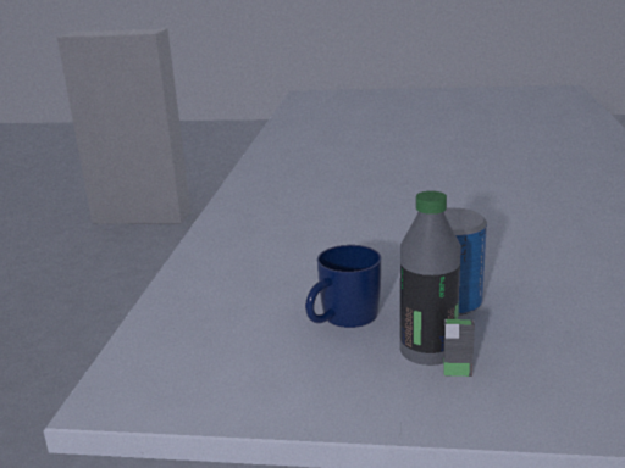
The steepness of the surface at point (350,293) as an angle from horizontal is 88 degrees.
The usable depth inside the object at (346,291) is 2.8 in.
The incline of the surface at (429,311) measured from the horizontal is 90 degrees.
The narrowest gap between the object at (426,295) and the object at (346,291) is 1.9 in.
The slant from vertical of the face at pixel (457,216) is 90 degrees.
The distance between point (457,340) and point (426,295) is 2.1 in.
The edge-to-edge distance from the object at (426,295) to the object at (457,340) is 0.4 in.
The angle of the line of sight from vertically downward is 66 degrees.
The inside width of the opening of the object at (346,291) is 2.8 in.
